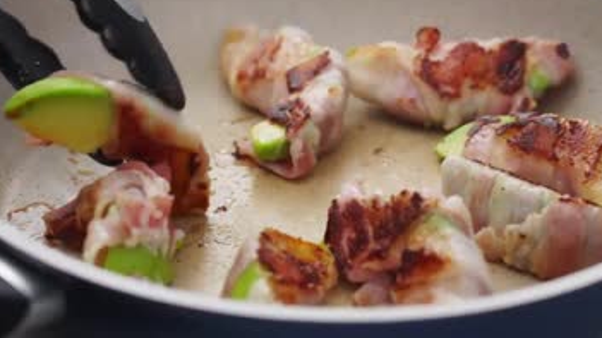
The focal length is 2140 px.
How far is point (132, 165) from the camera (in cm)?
62.5
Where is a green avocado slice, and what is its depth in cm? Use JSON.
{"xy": [64, 112], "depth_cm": 62.0}
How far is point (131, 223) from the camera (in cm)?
60.6
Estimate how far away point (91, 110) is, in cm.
62.1
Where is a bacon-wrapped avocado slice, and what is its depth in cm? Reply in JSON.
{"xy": [457, 76], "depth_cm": 68.7}
